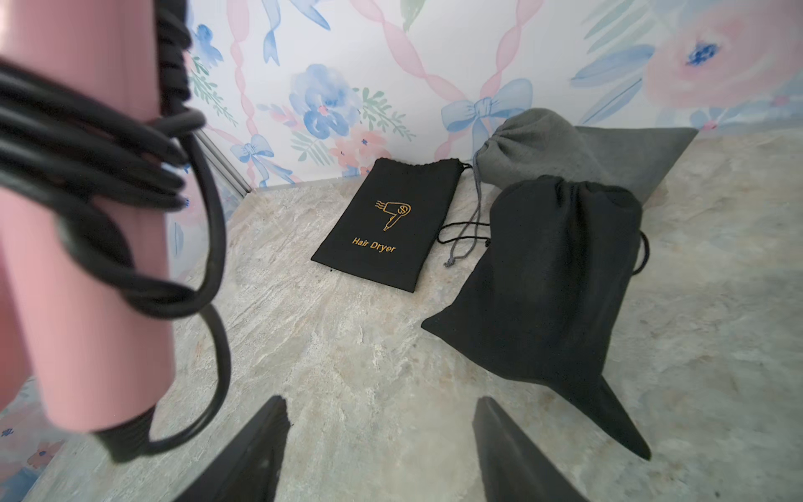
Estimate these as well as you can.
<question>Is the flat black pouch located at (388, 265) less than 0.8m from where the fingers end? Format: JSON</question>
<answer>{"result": true}</answer>
